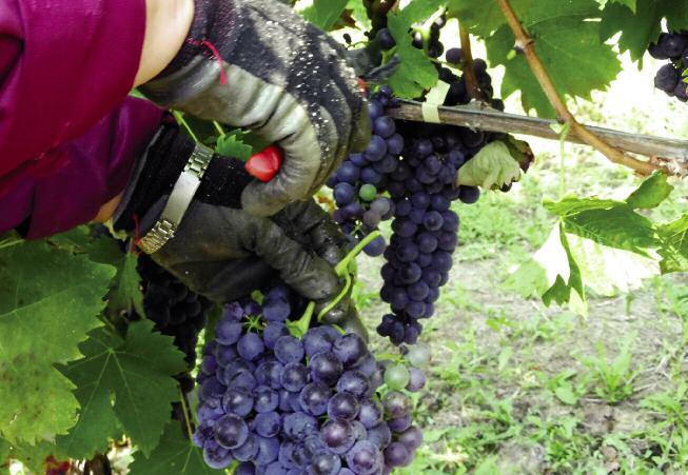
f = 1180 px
From where the camera stands, is the wristwatch or the grape bunch at 424,225 closer?

the wristwatch

For this image, determine the depth of the grapevine leaf at 122,389. Round it. Spell it out.

eighty centimetres

I want to know how far the work glove at 228,230 is from the camera. Round it. Spell it out.

seventy-six centimetres

As seen in the photo, which lies farther from the camera: the spot at 40,90 or the spot at 561,28?

the spot at 561,28

What is the distance between the camera and the spot at 109,397? Round it. Spell it out.

eighty centimetres

How distant is the work glove at 228,230 from the grape bunch at 424,225? Round it. Spell it out.

nineteen centimetres

Estimate the true distance between the wristwatch at 178,200 and the grapevine leaf at 122,389. Round it. Spell it out.

fourteen centimetres

please estimate depth for the spot at 583,91
Round it. Spell it out.

eighty-seven centimetres

